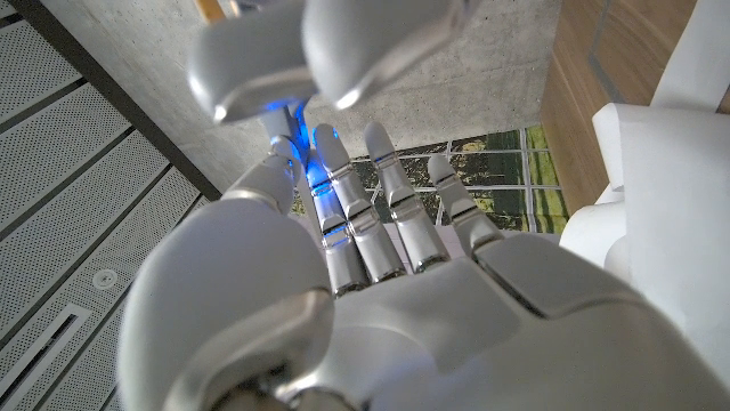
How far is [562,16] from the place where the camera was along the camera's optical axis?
0.560 metres

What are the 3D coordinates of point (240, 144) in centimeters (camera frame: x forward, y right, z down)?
(115.1, -53.9, -27.9)

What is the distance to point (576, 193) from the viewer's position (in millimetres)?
520

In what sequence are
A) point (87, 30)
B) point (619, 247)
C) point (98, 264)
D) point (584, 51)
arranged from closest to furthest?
point (619, 247) → point (584, 51) → point (87, 30) → point (98, 264)

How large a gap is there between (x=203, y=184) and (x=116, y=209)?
1.281 ft

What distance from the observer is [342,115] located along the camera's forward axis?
3.003 ft

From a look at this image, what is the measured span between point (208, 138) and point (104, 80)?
39.4 cm

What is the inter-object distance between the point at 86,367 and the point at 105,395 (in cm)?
14.4

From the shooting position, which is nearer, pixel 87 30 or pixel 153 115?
pixel 87 30

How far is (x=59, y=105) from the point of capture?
0.914m

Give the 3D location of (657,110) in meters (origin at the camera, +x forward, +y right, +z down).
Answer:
(0.232, 0.272, -0.085)

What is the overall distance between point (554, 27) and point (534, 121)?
9.17 inches

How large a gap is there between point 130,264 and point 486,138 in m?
1.472

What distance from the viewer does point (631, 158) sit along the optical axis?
8.88 inches

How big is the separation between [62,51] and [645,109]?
155.3 centimetres

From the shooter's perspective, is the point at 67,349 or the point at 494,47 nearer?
the point at 494,47

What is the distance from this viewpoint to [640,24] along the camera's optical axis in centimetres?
32.3

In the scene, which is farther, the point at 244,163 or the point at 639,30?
the point at 244,163

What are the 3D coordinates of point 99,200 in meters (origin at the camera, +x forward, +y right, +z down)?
(1.008, -1.028, -0.040)

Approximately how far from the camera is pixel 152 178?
116.9cm

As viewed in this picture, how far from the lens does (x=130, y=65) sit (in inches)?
38.02

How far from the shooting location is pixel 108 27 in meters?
0.871

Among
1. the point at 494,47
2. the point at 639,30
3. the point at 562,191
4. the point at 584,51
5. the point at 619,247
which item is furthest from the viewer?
the point at 494,47
